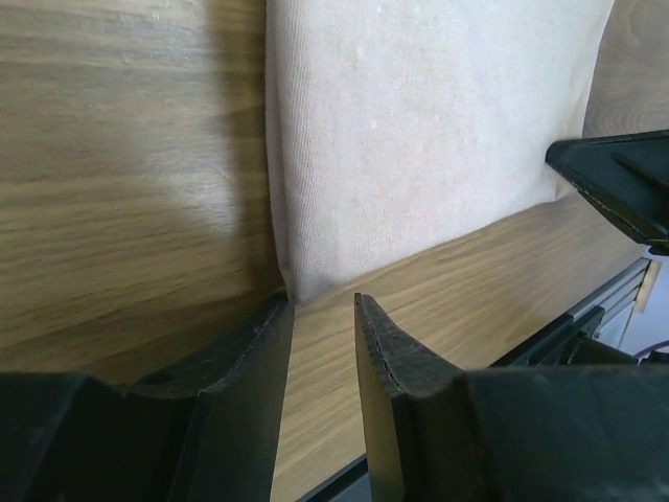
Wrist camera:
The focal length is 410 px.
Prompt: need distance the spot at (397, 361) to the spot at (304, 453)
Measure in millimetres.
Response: roughly 133mm

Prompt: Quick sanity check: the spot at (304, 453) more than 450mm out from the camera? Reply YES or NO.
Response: NO

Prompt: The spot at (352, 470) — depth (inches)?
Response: Estimated at 9.1in.

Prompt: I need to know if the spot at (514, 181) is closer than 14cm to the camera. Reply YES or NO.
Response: NO

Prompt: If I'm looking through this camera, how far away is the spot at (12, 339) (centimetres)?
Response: 9.7cm.

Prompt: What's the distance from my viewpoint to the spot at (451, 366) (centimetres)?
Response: I'd say 8.2cm.

